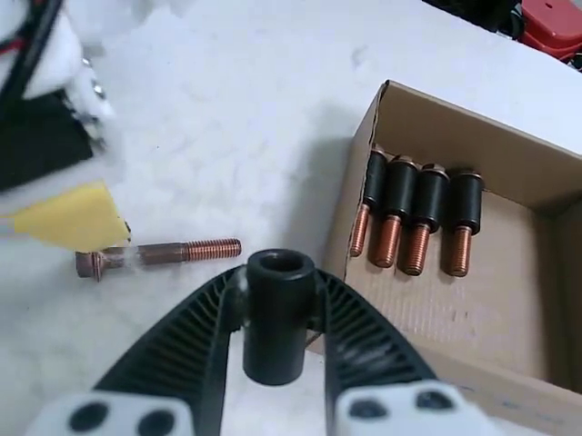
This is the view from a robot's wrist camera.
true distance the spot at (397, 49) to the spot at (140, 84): 0.205 metres.
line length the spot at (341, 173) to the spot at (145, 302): 0.137 metres.
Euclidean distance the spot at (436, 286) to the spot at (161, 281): 0.150 metres.
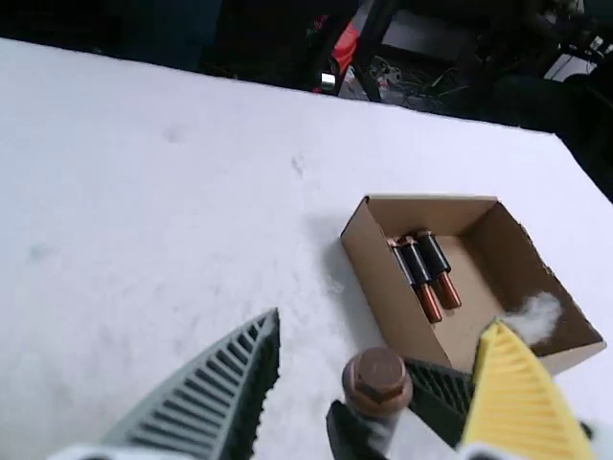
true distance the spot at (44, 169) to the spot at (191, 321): 0.187 metres.
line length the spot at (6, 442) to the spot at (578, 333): 0.450 metres.
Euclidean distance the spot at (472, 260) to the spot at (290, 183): 0.225 metres.
